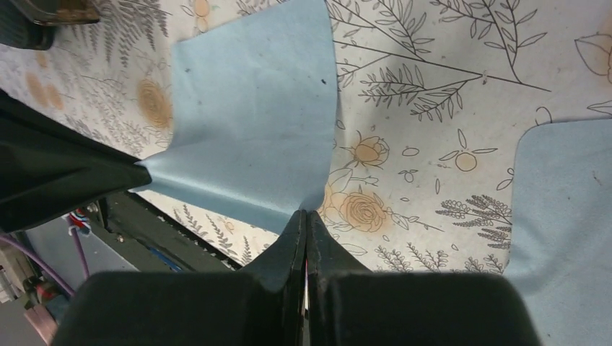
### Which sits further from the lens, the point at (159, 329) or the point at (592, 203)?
point at (592, 203)

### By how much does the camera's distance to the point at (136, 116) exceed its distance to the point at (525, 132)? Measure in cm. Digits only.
14.1

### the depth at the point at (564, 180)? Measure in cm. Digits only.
12.7

